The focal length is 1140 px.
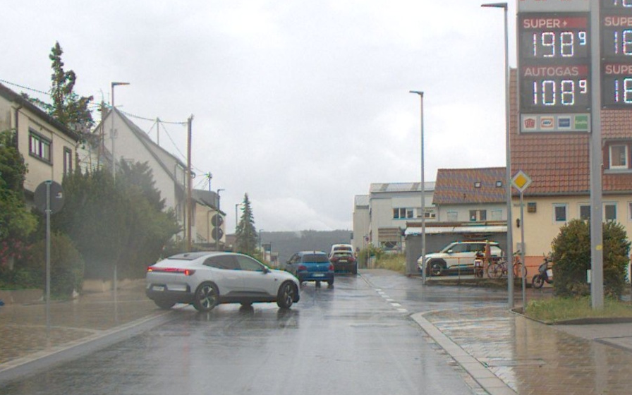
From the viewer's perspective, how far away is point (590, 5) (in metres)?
25.2

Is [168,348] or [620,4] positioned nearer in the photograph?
[620,4]

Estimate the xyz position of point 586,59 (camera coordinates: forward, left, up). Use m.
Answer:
(25.06, -5.99, 2.91)

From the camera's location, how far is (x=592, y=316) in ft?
75.1

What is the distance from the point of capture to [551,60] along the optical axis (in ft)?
82.4

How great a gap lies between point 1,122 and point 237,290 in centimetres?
1582

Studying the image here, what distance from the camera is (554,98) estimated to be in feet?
82.2

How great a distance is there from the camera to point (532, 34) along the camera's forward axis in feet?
88.9

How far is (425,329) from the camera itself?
916 inches

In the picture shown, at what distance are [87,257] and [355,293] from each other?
2877 cm

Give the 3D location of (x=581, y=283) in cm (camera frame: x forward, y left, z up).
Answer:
(3082, -729, -224)

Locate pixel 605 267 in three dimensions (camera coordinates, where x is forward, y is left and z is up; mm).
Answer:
(30560, -7872, -1821)

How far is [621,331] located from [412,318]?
7.45 metres

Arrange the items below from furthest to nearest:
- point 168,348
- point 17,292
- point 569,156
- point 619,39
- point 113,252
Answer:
point 569,156 → point 113,252 → point 17,292 → point 168,348 → point 619,39

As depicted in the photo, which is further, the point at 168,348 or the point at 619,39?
the point at 168,348

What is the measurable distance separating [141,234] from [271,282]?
53.5 feet

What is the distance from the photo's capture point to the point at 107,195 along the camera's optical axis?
4490cm

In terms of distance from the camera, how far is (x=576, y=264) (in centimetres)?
3077

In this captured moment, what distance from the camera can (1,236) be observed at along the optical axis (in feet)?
131

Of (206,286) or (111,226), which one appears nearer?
(206,286)

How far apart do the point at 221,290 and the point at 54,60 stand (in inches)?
1303

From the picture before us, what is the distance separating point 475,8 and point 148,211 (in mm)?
25199

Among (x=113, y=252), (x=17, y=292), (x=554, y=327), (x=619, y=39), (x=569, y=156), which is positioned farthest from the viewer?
(x=569, y=156)
